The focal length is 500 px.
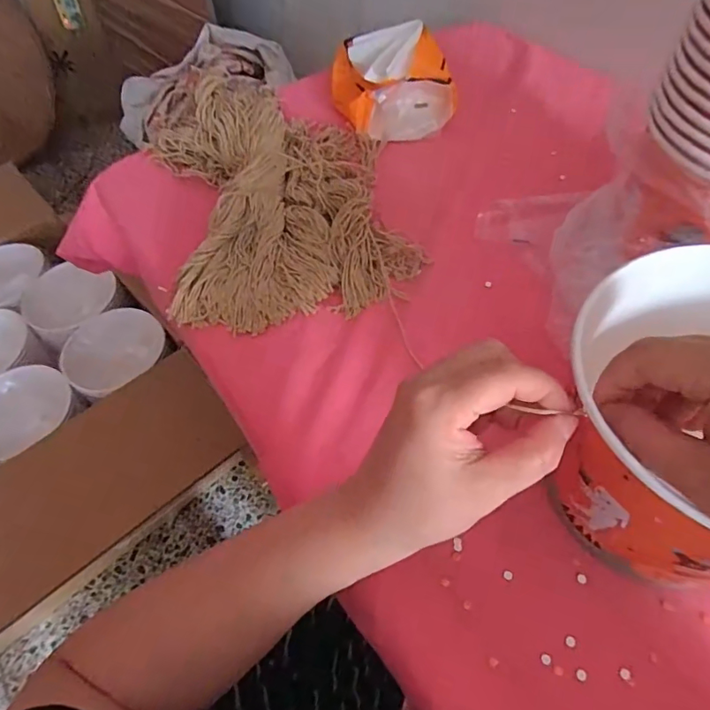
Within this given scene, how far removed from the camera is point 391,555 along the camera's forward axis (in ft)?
0.814

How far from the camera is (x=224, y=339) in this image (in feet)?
1.394

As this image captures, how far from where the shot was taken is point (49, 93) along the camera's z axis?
1.960 meters

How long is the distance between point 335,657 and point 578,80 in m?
0.701

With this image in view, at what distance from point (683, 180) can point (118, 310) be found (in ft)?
2.829

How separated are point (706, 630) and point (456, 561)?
0.142 m

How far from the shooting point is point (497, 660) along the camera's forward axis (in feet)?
0.923

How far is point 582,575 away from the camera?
0.303m

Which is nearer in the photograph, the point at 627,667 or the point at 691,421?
the point at 691,421

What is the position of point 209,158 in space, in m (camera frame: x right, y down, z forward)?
(-0.158, -0.213, 0.542)

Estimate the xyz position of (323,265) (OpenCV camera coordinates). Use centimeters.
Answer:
(-2.7, -7.8, 43.6)

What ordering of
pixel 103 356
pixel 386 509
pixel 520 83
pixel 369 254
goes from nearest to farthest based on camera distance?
pixel 386 509 → pixel 369 254 → pixel 520 83 → pixel 103 356

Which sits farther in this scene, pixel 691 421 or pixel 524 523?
pixel 524 523

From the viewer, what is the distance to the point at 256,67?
3.446 feet

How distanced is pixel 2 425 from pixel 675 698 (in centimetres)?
91.2

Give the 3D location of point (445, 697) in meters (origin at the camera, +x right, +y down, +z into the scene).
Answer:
(0.050, 0.189, 0.276)

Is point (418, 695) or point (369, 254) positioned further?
point (369, 254)

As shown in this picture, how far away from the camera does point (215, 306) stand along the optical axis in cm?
43.3

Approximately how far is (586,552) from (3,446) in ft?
2.865

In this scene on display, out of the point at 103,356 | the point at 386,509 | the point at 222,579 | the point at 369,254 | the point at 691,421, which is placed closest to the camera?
the point at 691,421

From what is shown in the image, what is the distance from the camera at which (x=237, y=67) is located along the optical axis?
1.030 m

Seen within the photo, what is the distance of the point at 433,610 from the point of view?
0.975 ft

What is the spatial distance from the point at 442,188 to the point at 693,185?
0.810 feet
